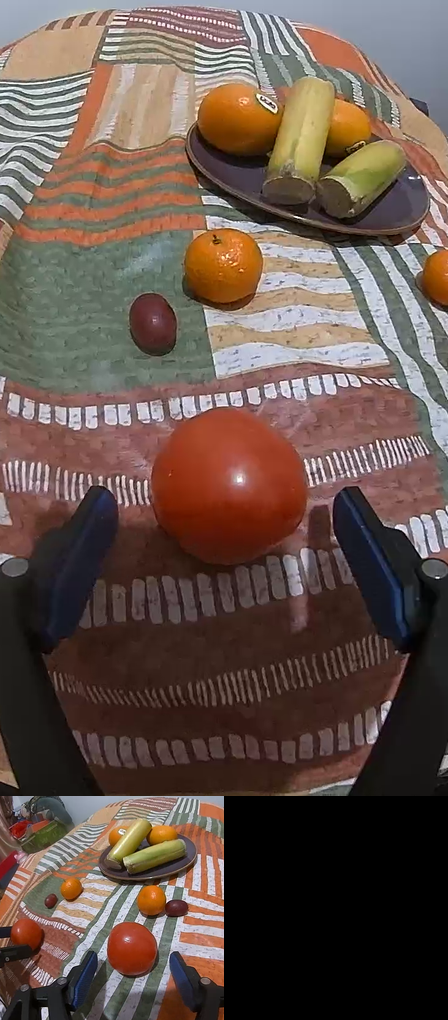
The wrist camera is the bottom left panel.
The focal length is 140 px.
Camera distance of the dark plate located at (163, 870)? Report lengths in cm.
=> 20.0cm.
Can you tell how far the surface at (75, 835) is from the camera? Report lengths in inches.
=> 16.8in.
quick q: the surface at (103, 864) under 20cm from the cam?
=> Nope.
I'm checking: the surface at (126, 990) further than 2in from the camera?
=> Yep.
